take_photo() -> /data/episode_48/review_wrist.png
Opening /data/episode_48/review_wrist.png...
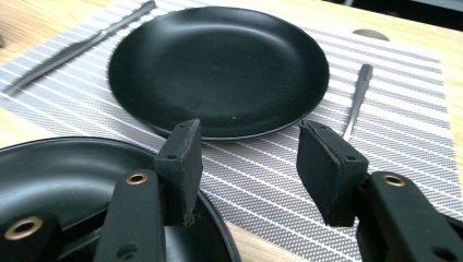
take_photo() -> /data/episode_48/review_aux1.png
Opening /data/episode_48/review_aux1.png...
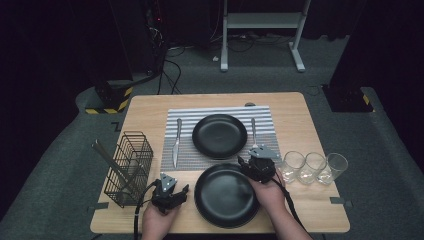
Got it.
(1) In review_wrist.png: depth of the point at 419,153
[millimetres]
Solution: 200 mm
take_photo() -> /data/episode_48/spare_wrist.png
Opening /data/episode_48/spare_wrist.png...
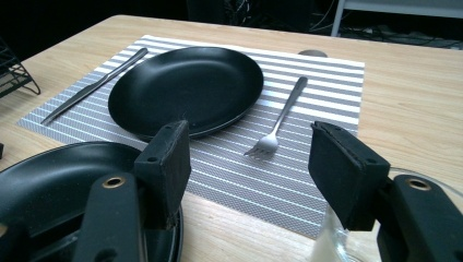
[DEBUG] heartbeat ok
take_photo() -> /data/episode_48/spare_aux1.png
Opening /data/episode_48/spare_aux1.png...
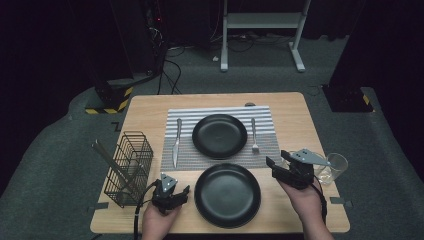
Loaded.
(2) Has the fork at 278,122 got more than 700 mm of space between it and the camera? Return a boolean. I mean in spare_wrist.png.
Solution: false
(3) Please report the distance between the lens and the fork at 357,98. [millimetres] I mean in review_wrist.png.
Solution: 232 mm
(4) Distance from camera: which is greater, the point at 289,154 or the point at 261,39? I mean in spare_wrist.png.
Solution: the point at 261,39
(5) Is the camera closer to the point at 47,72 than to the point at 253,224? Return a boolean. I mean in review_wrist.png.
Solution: false
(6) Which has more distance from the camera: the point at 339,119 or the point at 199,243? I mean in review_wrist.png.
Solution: the point at 339,119
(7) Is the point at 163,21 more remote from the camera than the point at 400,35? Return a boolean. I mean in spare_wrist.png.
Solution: false
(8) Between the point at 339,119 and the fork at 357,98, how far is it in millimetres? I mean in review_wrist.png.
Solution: 32 mm
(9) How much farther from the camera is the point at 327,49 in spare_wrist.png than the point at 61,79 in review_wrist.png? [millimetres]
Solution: 167 mm
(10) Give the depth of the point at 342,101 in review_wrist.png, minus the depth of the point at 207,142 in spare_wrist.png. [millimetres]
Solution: -44 mm
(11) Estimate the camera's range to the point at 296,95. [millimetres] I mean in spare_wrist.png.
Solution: 322 mm
